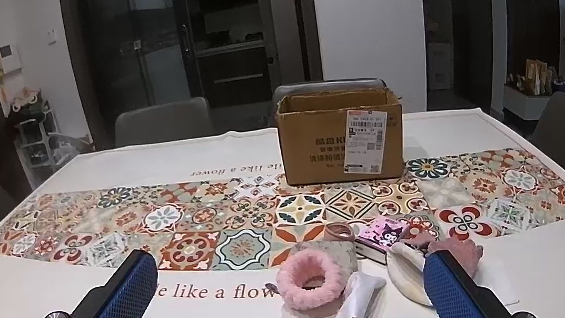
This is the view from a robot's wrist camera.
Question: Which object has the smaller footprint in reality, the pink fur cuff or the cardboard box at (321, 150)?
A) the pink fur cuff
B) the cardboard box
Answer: A)

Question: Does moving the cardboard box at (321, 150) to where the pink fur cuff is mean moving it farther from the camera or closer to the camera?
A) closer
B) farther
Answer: A)

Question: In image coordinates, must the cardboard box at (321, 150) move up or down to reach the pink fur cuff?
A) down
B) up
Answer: A)

